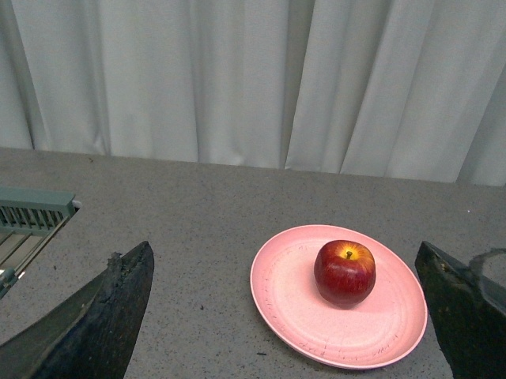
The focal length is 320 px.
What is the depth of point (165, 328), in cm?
38.3
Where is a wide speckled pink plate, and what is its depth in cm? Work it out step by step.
Pixel: (292, 296)
Endpoints: (255, 258), (422, 335)
Apparent size = sqrt((422 - 255)^2 + (335 - 258)^2) = 184 px
Actual size: about 22.4 cm
Distance from the camera = focal length * actual size / apparent size = 320 * 22.4 / 184 = 39.0 cm
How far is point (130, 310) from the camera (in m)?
0.083
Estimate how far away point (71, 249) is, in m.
0.494
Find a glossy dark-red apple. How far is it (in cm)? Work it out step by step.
Pixel: (345, 272)
Endpoints: (345, 240), (345, 307)
Apparent size = 307 - 240 = 67 px
Actual size: about 8.4 cm
Distance from the camera = focal length * actual size / apparent size = 320 * 8.4 / 67 = 40.1 cm
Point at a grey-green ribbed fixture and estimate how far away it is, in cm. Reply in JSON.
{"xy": [32, 214], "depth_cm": 60.1}
